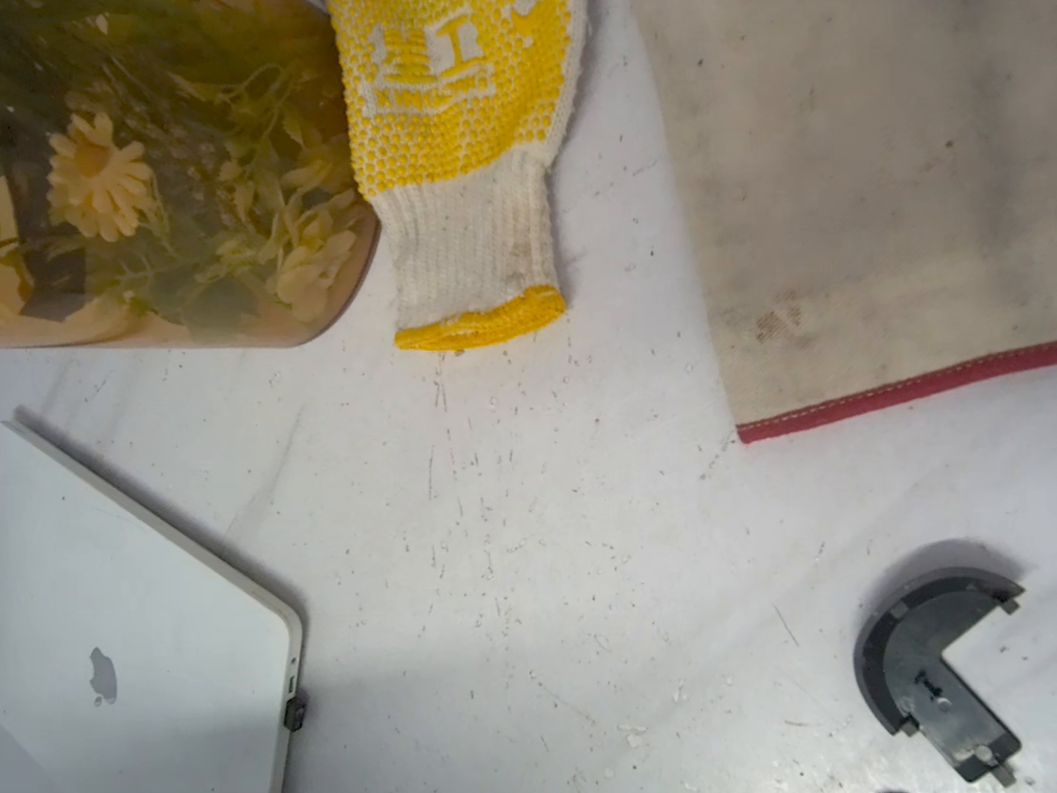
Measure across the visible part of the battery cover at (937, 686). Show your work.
Actual size: about 5.1 cm
Opposite edges: (937, 750), (938, 574)
Size in the image = sqrt((938 - 937)^2 + (750 - 574)^2) = 176 px
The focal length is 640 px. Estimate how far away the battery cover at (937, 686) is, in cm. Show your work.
Distance from the camera = focal length * actual size / size in the image = 640 * 5.1 / 176 = 18.5 cm
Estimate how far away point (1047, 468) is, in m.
0.17
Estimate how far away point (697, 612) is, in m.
0.22
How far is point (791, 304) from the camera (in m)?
0.19
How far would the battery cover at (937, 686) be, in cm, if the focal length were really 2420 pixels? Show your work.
Distance from the camera = focal length * actual size / size in the image = 2420 * 5.1 / 176 = 70.1 cm
